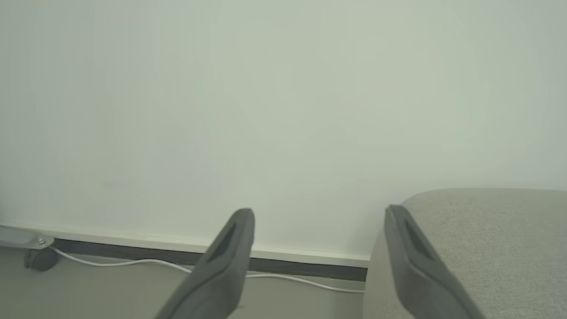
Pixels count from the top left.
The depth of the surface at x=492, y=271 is 28.0 centimeters.
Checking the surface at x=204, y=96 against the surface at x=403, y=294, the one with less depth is the surface at x=403, y=294.
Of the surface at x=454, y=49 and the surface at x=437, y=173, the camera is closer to the surface at x=454, y=49.
